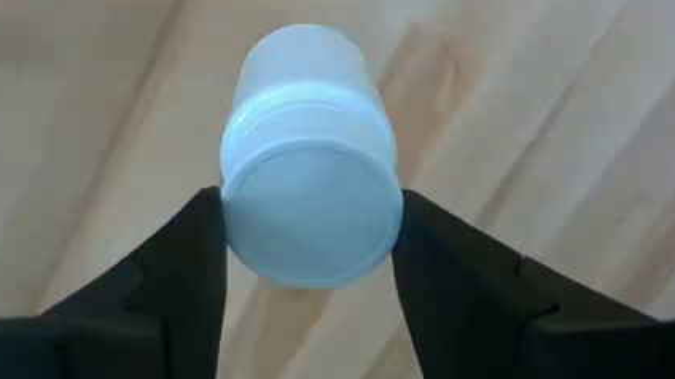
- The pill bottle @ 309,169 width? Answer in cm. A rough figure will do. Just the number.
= 3
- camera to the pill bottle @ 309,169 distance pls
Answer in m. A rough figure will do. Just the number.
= 0.09
